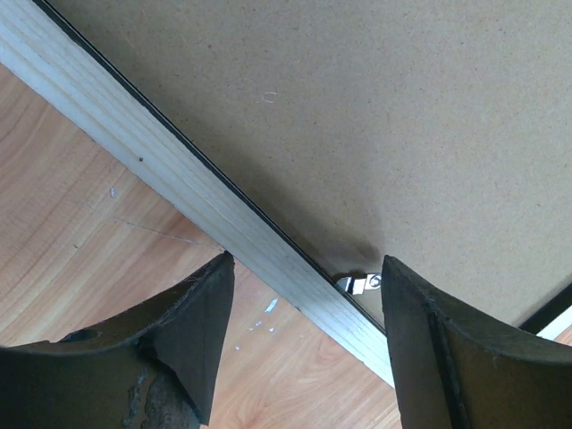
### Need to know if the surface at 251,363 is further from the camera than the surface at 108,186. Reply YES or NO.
YES.

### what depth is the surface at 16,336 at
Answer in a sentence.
It's roughly 6.3 inches from the lens.

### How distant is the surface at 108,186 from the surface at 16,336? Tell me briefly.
Straight line: 2.9 inches.

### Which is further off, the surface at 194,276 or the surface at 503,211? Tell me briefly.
Probably the surface at 503,211.

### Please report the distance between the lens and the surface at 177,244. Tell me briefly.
6.3 inches or so.

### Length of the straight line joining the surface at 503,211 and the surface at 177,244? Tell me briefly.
Close to 5.6 inches.

